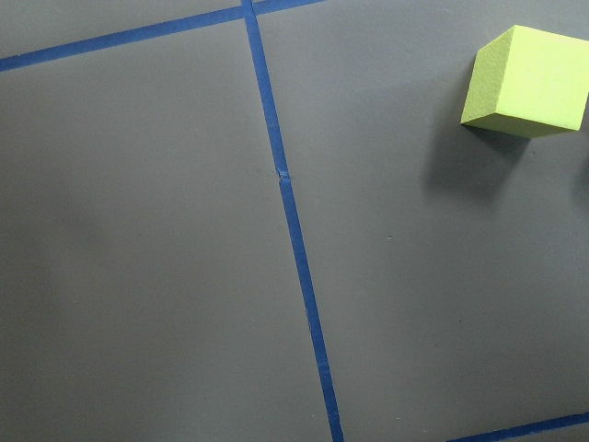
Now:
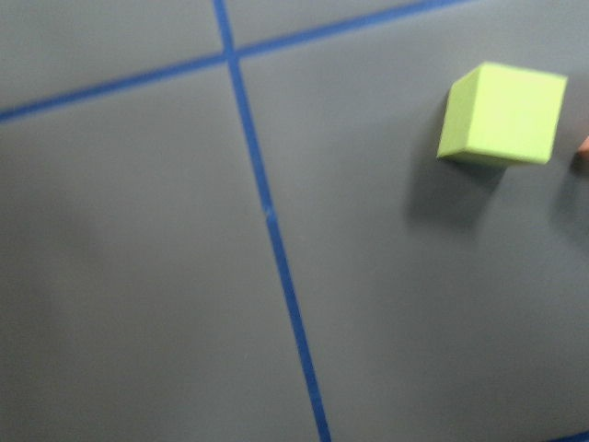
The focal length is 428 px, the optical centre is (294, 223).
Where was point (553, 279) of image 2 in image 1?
[572, 255]
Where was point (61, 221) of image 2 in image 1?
[65, 177]
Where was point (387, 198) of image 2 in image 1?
[407, 165]
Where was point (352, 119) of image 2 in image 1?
[374, 80]
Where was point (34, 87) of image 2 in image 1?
[39, 34]
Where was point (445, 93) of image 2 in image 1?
[472, 58]
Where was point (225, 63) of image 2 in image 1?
[243, 15]
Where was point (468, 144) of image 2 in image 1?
[498, 107]
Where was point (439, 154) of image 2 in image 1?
[463, 120]
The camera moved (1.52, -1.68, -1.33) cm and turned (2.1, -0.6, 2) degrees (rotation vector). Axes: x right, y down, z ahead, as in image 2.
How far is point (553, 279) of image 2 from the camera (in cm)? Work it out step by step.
Match in image 1: (572, 255)
Lens distortion: small
With the camera's turn undone = (572, 255) rotated by (-2.1, 0.6, -2) degrees = (581, 261)
Parallax in x = 581 - 553 = 28 px
Pixels from centre = 581 - 294 = 287 px
Depth = (focal length · move right - pixels from centre · move ahead) / parallax = (428 · 1.52 - 287 · (-1.33)) / 28 = (650.56 - (-381.71)) / 28 = 1032.27 / 28 = 36.9 cm
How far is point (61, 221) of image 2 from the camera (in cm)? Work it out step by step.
Match in image 1: (65, 177)
Lens distortion: small
With the camera's turn undone = (65, 177) rotated by (-2.1, 0.6, -2) degrees = (70, 201)
Parallax in y = 201 - 221 = -20 px
Pixels from centre = 201 - 223 = -22 px
Depth = (focal length · move down - pixels from centre · move ahead) / parallax = (428 · (-1.68) - (-22) · (-1.33)) / (-20) = (-719.04 - 29.26) / (-20) = -748.3 / (-20) = 37.4 cm
